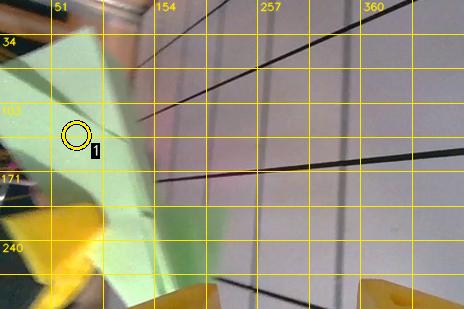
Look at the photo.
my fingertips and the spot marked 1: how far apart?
Around 15.6 centimetres to the spot marked 1.
